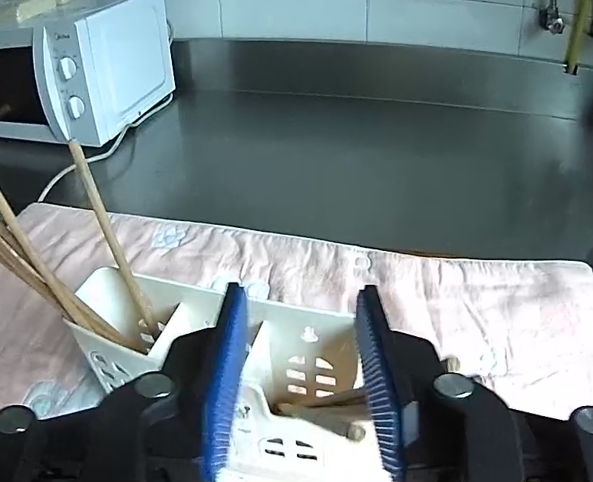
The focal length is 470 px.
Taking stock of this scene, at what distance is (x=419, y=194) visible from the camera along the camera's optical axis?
67.6cm

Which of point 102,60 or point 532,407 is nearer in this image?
point 532,407

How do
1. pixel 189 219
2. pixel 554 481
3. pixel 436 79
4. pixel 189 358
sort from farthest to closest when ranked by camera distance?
pixel 436 79 → pixel 189 219 → pixel 189 358 → pixel 554 481

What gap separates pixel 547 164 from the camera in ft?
2.409

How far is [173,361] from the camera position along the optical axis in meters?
0.095

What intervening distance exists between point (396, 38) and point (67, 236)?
746mm

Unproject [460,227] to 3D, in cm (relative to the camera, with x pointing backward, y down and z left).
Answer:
(-60.6, -1.4, -21.9)

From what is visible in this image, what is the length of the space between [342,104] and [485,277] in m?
0.572

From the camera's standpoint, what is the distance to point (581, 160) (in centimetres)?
74.5

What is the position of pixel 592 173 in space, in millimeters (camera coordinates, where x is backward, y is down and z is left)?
(-711, -103, -523)

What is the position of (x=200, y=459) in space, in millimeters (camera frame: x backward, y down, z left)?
(-72, 37, 16)

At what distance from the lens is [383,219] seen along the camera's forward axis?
0.627m

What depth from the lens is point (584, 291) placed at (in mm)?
470

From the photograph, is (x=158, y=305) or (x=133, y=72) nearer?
(x=158, y=305)

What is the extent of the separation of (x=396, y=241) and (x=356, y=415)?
14.56 inches

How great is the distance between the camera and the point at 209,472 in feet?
0.243

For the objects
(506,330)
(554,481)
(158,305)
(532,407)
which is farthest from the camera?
(506,330)

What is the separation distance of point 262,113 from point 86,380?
66.5 centimetres

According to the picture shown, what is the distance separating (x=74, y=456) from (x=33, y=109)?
3.022 feet

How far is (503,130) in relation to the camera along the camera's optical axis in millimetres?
843

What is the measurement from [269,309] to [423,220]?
0.376 m

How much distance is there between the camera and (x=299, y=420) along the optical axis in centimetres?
27.1

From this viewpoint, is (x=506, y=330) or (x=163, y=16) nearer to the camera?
(x=506, y=330)
